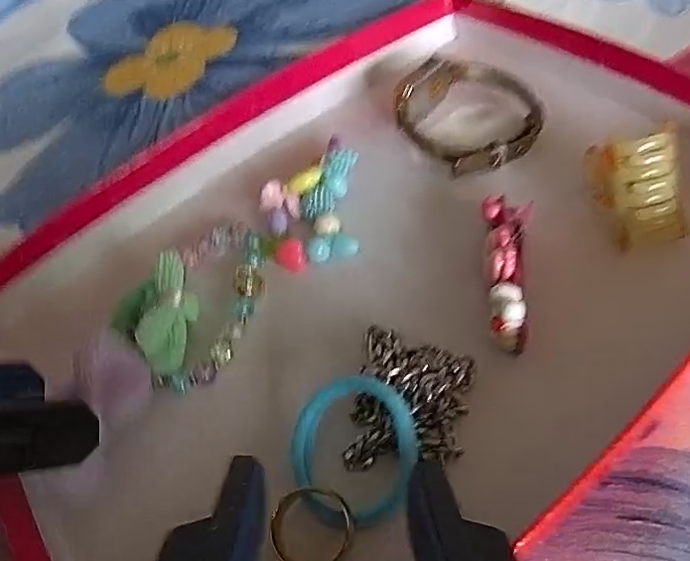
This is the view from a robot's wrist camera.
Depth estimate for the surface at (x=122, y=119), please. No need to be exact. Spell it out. Thirty-one centimetres.
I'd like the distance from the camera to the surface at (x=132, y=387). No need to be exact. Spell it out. Nineteen centimetres.
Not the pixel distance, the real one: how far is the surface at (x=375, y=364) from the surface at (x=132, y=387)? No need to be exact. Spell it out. Eight centimetres.
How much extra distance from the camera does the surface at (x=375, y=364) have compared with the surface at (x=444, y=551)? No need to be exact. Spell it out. Nine centimetres.
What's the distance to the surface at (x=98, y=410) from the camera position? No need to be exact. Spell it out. Eighteen centimetres.
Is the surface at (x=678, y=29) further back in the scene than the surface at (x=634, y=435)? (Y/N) Y.
